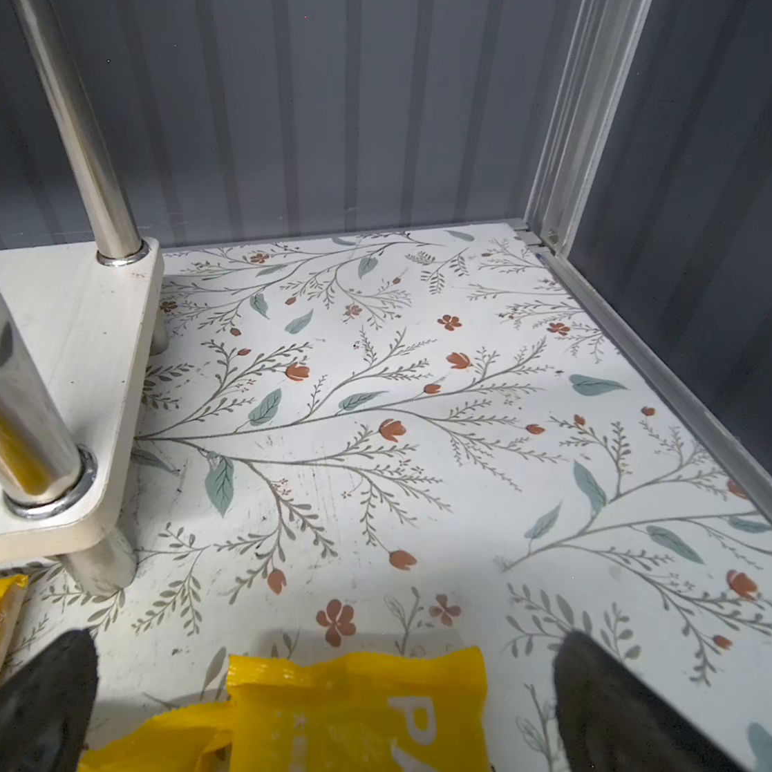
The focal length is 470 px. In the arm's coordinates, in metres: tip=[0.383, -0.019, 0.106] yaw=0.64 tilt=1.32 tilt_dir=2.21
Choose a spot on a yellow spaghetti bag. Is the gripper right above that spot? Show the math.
Yellow spaghetti bag: pixel (360, 732)
Where the gripper would land: (322, 758)
Error right in the image ≈ 0.012 m
Error up in the image ≈ 0.006 m
Image right, in the arm's axes = (cos(yaw), sin(yaw)) = (cos(0.64), sin(0.64)) = (0.802, 0.597)
Image up, in the arm's axes = (-sin(yaw), cos(yaw)) = (-0.597, 0.802)
Move = error right × image right + error up × image up = 0.012 × (0.802, 0.597) + 0.006 × (-0.597, 0.802) = (0.006, 0.012) m
Goal = tip + move = (0.383, -0.019) + (0.006, 0.012) = (0.389, -0.007) m
Distance to move = √(0.006² + 0.012²) = 0.013 m
Lined up (within 0.02 m)? 0.013 < 0.02, so yes
